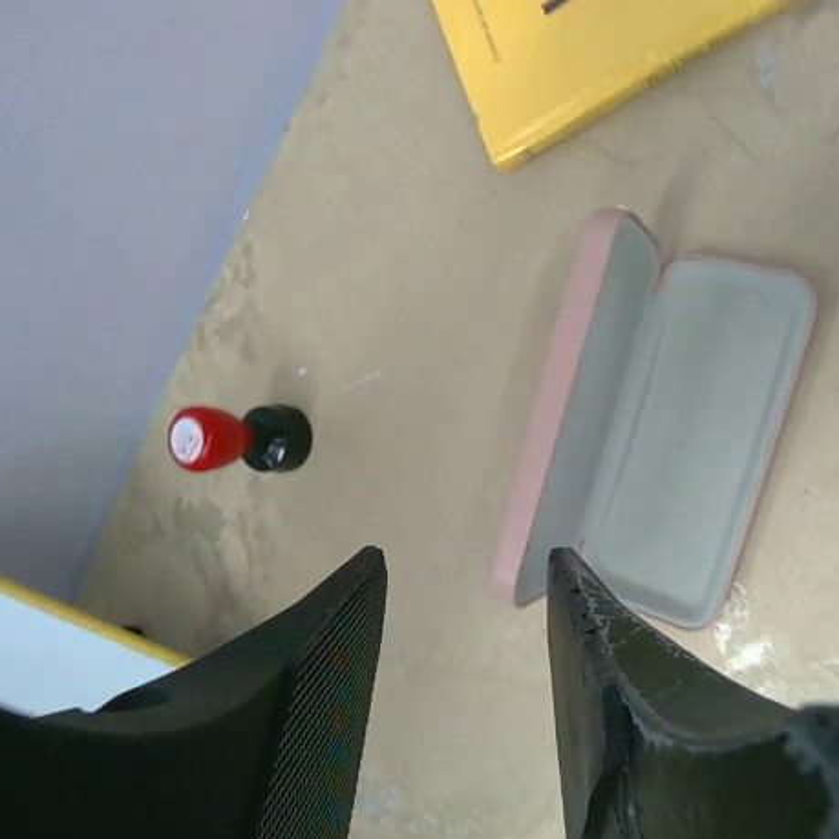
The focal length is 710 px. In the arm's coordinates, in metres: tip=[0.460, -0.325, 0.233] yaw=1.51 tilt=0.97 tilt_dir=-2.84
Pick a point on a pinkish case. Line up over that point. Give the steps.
Pinkish case: at (673, 357)
Spot straight below the gripper: (687, 520)
Gap right in the picture ≈ -0.006 m
Gap up in the picture ≈ 0.078 m
Picture right, in the arm's axes = (cos(yaw), sin(yaw)) = (cos(1.51), sin(1.51)) = (0.061, 0.998)
Picture up, in the arm's axes = (-sin(yaw), cos(yaw)) = (-0.998, 0.061)
Move = gap right × picture right + gap up × picture up = -0.006 × (0.061, 0.998) + 0.078 × (-0.998, 0.061) = (-0.078, -0.001) m
Target = tip + move = (0.460, -0.325) + (-0.078, -0.001) = (0.382, -0.326) m
Length of the move = √((-0.078)² + (-0.001)²) = 0.078 m
Lined up to begin with (within 0.02 m)? 0.078 ≥ 0.02, so no
